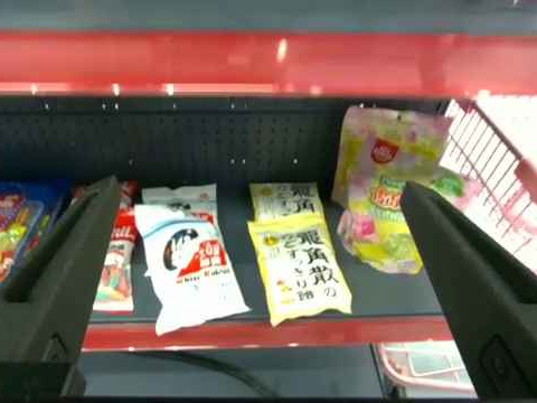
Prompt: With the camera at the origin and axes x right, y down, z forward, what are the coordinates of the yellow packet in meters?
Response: (0.099, 0.100, 0.544)

